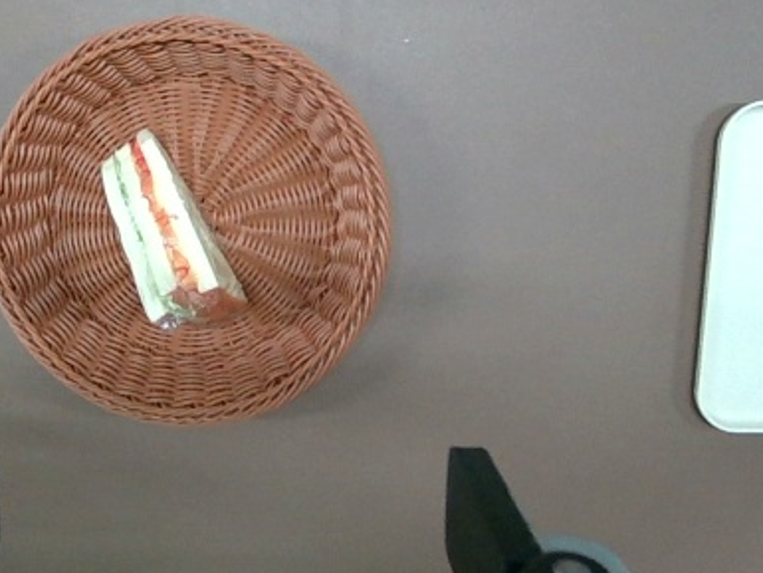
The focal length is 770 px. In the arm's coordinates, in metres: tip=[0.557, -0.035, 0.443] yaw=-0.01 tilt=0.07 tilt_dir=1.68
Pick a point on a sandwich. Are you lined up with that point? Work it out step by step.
Sandwich: at (167, 230)
Spot straight below the gripper: (270, 228)
Error right in the image ≈ -0.066 m
Error up in the image ≈ 0.008 m
Image right, in the arm's axes = (cos(yaw), sin(yaw)) = (cos(-0.01), sin(-0.01)) = (1.000, -0.010)
Image up, in the arm's axes = (-sin(yaw), cos(yaw)) = (0.010, 1.000)
Move = error right × image right + error up × image up = -0.066 × (1.000, -0.010) + 0.008 × (0.010, 1.000) = (-0.066, 0.009) m
New position = tip + move = (0.557, -0.035) + (-0.066, 0.009) = (0.491, -0.026) m
Length of the move = √((-0.066)² + 0.009²) = 0.067 m
Lined up (within 0.02 m)? 0.067 ≥ 0.02, so no
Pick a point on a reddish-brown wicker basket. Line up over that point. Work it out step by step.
Reddish-brown wicker basket: at (300, 123)
Spot straight below the gripper: (270, 228)
Error right in the image ≈ 0.023 m
Error up in the image ≈ 0.079 m
Image right, in the arm's axes = (cos(yaw), sin(yaw)) = (cos(-0.01), sin(-0.01)) = (1.000, -0.010)
Image up, in the arm's axes = (-sin(yaw), cos(yaw)) = (0.010, 1.000)
Move = error right × image right + error up × image up = 0.023 × (1.000, -0.010) + 0.079 × (0.010, 1.000) = (0.024, 0.079) m
New position = tip + move = (0.557, -0.035) + (0.024, 0.079) = (0.581, 0.044) m
Length of the move = √(0.024² + 0.079²) = 0.083 m
Already lined up (within 0.02 m)? 0.083 ≥ 0.02, so no
